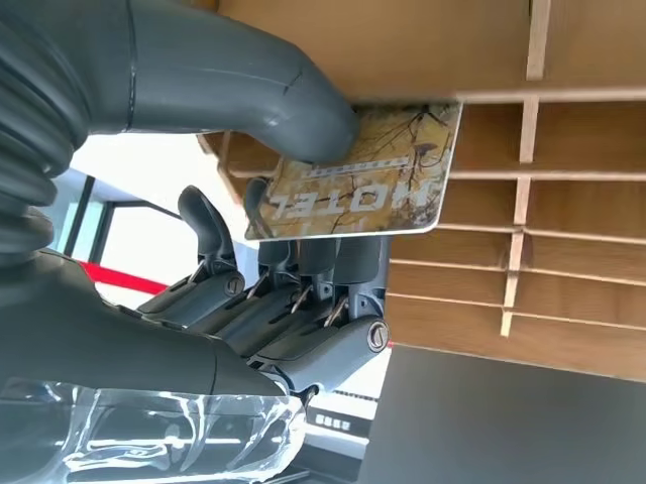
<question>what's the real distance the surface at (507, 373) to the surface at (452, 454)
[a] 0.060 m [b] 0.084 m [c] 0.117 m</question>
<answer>[a] 0.060 m</answer>
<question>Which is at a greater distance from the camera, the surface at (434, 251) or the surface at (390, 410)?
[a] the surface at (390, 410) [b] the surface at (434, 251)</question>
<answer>[a] the surface at (390, 410)</answer>
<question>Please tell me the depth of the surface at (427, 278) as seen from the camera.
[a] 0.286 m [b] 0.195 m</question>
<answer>[b] 0.195 m</answer>
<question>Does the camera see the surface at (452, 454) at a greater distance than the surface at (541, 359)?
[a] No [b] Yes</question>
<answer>[b] Yes</answer>
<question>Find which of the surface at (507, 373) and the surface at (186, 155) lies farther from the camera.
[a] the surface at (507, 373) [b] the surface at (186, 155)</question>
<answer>[b] the surface at (186, 155)</answer>
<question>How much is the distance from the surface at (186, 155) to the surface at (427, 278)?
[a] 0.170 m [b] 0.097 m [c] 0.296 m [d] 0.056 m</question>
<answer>[c] 0.296 m</answer>
